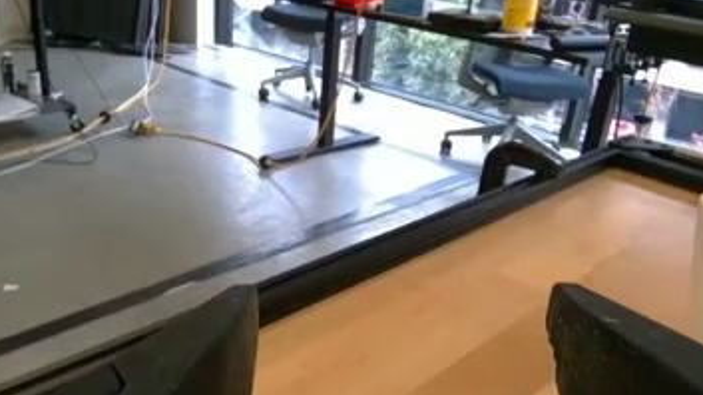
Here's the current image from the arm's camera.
Q: How much distance separates the camera from point [84, 56] (cm)?
A: 437 cm
Q: What's the depth of point [305, 184] in this frame (cm)?
A: 279 cm
Q: Depth estimate for point [122, 90], please. Use cm.
A: 373 cm
